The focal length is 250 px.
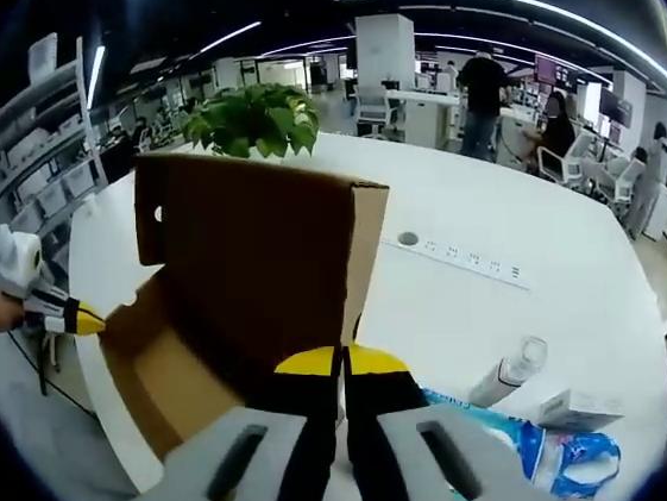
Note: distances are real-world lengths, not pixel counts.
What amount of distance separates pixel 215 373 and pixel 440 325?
0.300m

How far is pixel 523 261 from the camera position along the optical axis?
36.9 centimetres

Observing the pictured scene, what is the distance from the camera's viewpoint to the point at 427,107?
8.121 ft

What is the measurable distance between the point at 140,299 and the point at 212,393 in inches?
6.36

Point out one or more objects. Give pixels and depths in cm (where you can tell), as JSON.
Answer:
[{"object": "white table", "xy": [484, 313], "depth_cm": 30.5}, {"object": "blue-and-white plastic pack", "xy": [554, 449]}, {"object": "small bottle", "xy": [509, 373], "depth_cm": 15.5}, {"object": "small carton", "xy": [572, 408]}]

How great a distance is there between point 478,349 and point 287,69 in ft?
22.632

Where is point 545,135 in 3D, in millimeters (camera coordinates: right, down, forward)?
(2028, -1076, 1555)

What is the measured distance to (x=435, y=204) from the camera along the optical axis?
1.766 ft

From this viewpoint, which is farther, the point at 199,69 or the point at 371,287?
the point at 199,69

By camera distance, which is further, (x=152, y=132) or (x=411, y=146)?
(x=152, y=132)

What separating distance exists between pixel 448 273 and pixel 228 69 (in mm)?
7120

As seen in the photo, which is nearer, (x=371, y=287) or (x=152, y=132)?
(x=371, y=287)

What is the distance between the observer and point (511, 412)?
0.188 meters

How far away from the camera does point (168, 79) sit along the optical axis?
165.80 inches

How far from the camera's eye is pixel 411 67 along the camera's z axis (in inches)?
168.25

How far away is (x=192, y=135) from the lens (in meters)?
0.534

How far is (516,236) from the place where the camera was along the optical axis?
16.80 inches

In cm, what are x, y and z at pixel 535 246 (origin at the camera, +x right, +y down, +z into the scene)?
(41.7, -0.1, 39.4)
